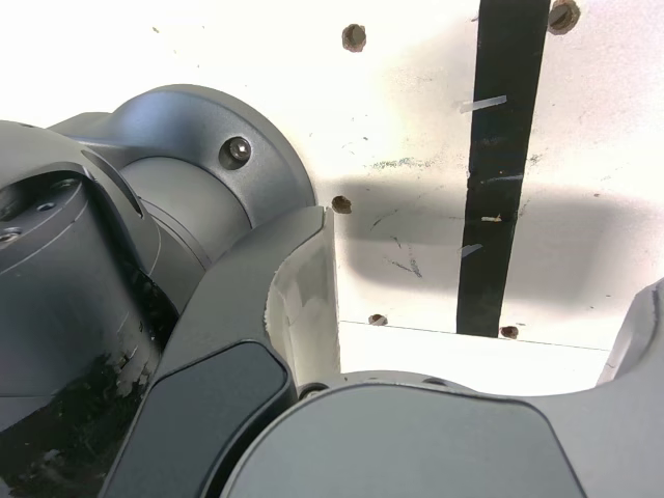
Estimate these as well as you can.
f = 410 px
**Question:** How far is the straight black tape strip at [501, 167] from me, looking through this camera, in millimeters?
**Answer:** 154 mm

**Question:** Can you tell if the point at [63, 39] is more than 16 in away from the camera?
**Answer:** no

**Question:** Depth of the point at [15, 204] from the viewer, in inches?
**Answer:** 3.5 in

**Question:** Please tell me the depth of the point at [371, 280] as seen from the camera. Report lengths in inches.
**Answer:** 8.0 in

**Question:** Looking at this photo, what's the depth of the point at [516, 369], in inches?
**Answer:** 8.4 in

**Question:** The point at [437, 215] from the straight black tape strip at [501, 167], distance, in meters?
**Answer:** 0.032 m

